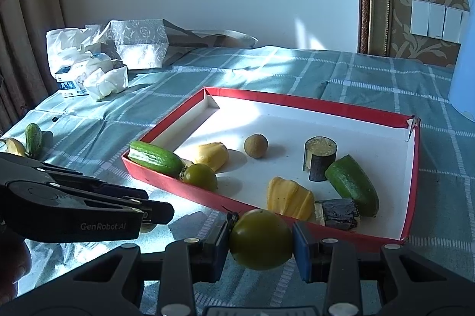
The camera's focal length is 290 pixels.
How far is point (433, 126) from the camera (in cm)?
36.8
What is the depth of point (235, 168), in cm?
32.9
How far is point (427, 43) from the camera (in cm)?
58.4
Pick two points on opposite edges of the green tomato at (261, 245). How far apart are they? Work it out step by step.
Actual size ≈ 2.9 cm
Edges: (261, 209), (261, 270)
Size in the image = 270 − 209 = 61 px
